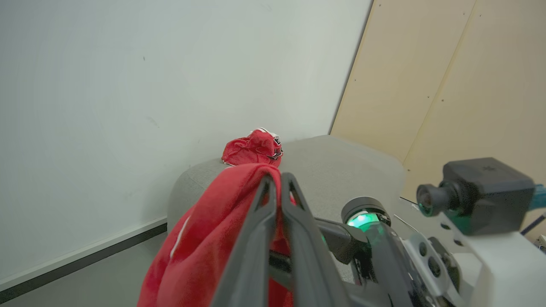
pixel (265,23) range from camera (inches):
30.8
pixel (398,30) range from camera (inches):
51.9
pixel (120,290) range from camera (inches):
21.4
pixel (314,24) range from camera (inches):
40.6
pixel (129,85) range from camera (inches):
20.0
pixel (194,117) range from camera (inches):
27.3
